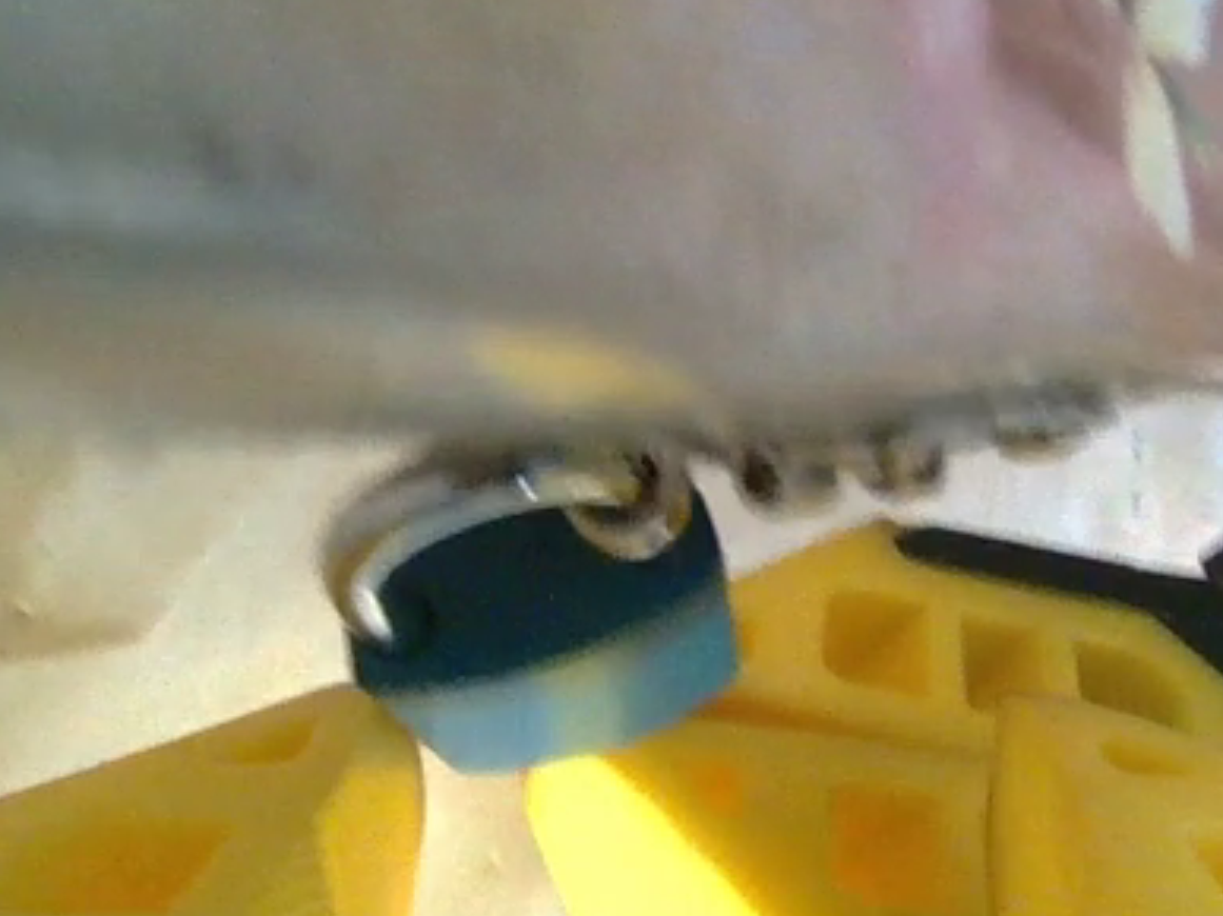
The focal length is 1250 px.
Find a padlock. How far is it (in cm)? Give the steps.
Location: (545, 626)
Endpoints: (347, 641), (720, 558)
Size in the image = √((720 − 347)² + (641 − 558)²) = 382 px
Real size ≈ 2.7 cm
Depth = focal length × real size ÷ size in the image = 1250 × 2.7 ÷ 382 = 8.8 cm
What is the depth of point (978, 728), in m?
0.110
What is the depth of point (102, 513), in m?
0.102
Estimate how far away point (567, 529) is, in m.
0.088
